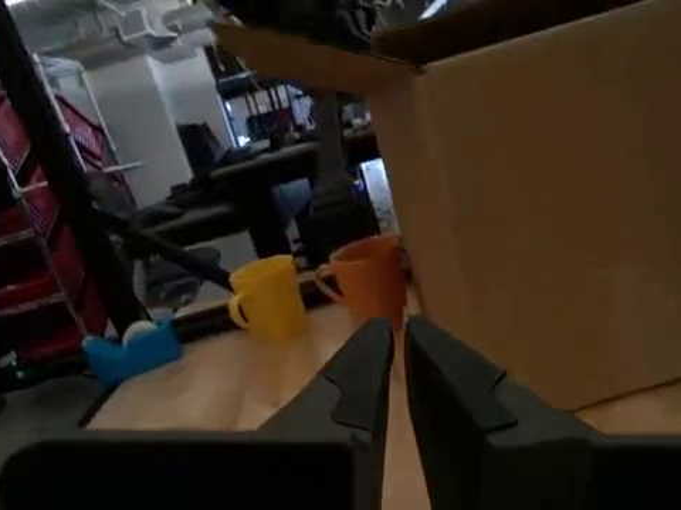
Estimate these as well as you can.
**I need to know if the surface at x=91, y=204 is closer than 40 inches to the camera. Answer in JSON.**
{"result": true}

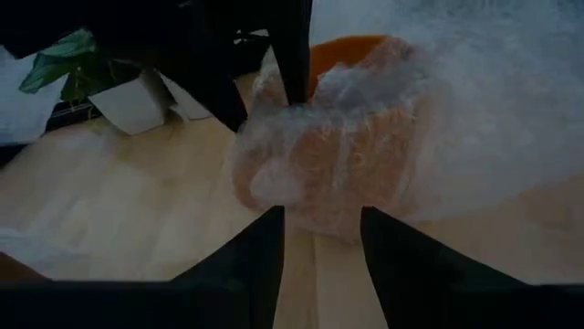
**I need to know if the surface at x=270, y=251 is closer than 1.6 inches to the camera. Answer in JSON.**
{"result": false}

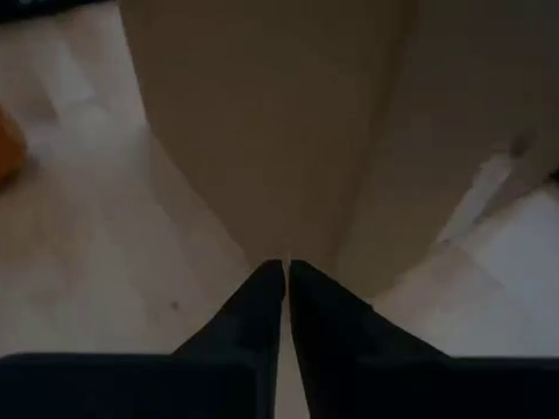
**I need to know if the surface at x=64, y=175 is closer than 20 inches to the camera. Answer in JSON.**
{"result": true}

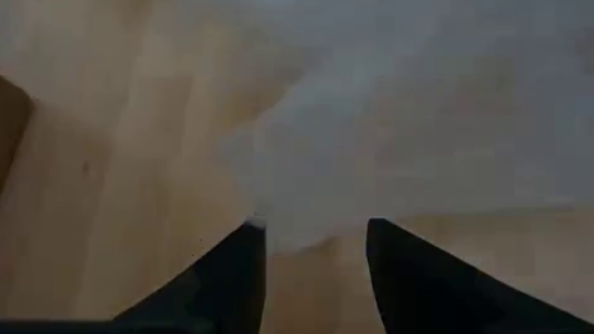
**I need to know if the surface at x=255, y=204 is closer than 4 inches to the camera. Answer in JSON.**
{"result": false}

